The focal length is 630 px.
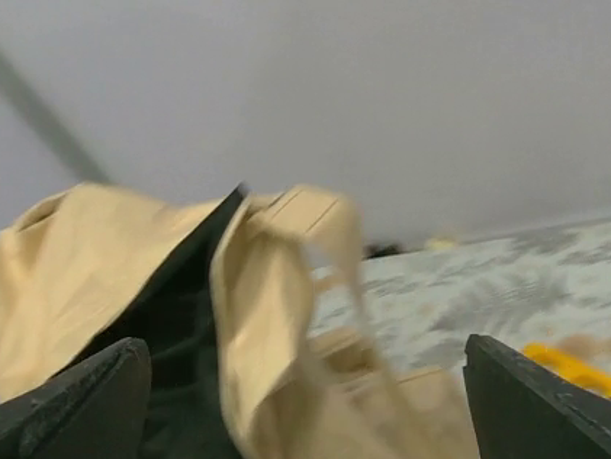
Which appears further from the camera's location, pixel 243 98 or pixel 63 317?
pixel 243 98

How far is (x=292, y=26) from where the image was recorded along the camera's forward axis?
2.291 ft

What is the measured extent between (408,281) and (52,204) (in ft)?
1.67

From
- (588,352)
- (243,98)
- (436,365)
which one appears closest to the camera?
(588,352)

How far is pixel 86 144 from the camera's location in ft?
3.15

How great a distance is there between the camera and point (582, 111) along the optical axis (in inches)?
25.35

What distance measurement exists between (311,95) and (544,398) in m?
0.68

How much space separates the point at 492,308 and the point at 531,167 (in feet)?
0.55

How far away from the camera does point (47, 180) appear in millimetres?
944

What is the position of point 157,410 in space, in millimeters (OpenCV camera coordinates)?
(-64, 78, 267)

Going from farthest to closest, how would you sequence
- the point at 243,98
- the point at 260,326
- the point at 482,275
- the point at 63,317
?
1. the point at 243,98
2. the point at 482,275
3. the point at 63,317
4. the point at 260,326

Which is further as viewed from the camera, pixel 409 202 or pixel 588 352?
pixel 409 202

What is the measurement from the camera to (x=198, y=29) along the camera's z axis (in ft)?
2.44

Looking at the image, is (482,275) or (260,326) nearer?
(260,326)

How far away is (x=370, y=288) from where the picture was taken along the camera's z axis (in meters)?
0.83

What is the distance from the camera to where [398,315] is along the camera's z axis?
2.486 feet

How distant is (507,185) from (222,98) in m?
0.36

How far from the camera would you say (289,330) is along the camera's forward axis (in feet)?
0.69

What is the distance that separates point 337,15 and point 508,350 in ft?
1.96

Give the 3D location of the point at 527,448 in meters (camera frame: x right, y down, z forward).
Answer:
(0.038, 0.037, 0.105)

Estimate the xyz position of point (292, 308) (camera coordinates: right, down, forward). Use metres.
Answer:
(-0.004, 0.027, 0.214)

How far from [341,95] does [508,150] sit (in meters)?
0.20

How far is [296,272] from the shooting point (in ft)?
0.72
